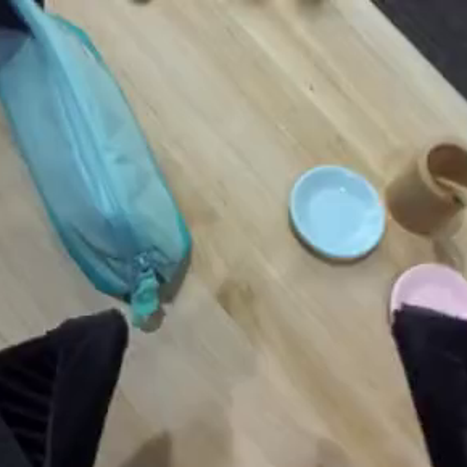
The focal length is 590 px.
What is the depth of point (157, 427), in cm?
39.3
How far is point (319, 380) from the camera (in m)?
0.430
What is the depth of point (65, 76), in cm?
35.8
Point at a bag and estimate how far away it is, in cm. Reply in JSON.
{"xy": [105, 192], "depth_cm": 34.2}
